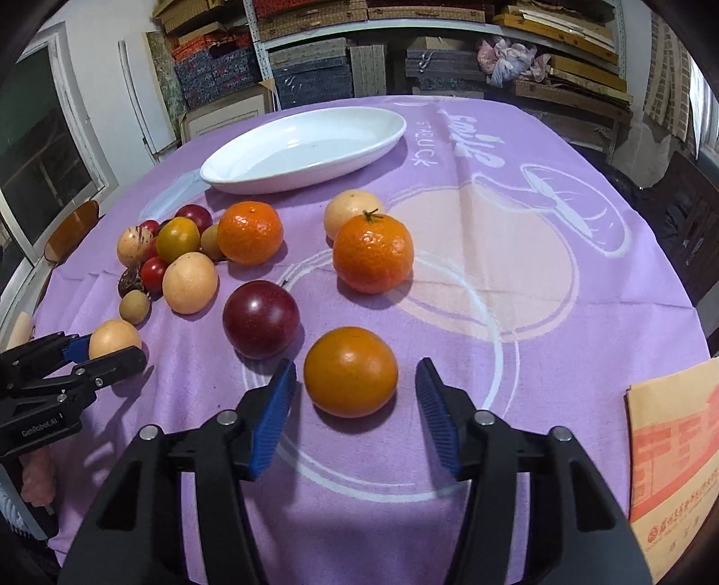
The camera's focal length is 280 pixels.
Input: From the camera's spot, on which side of the mandarin seen at (x=372, y=252) should I tell someone to look for the dark plum, left or right?
Output: Left.
Input: Is it wrong to say that the mandarin seen at (x=372, y=252) sits left of the dark plum from the camera's point of view?
Output: Yes.
